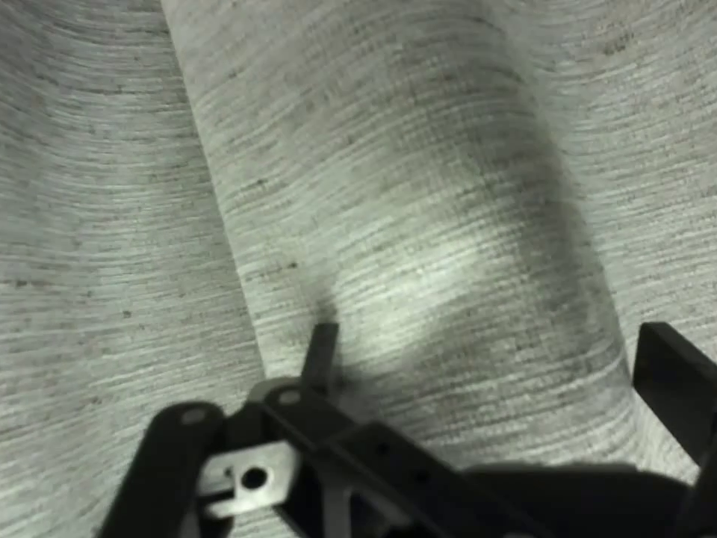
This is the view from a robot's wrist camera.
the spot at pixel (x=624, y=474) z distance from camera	3.6 inches.
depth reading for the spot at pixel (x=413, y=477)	3.3 inches.
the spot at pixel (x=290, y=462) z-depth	4.5 inches.
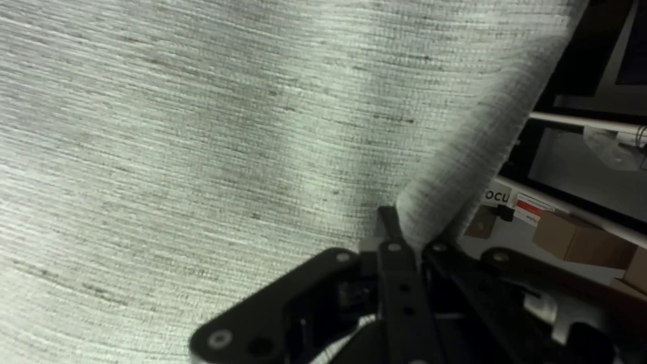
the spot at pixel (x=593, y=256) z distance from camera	53.2 inches.
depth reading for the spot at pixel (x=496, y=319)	3.4 inches.
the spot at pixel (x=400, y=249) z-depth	4.9 inches.
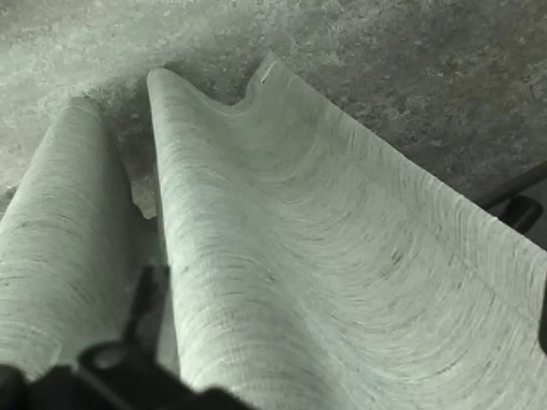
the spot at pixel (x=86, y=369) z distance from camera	4.4 inches.
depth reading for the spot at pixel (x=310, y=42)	52.0 inches.
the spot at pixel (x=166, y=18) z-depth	49.9 inches.
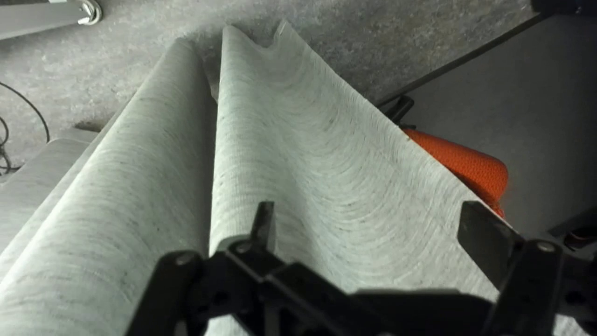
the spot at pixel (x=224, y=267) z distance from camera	4.4 inches.
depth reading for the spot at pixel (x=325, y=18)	49.6 inches.
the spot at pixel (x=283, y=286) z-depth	3.5 inches.
